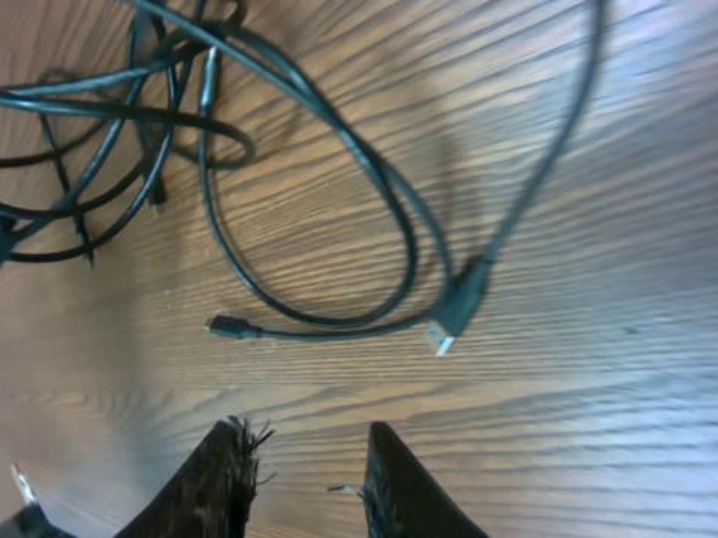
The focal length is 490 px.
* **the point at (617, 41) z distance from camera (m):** 0.152
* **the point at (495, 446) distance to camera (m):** 0.232
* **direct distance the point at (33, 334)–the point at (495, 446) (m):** 0.520
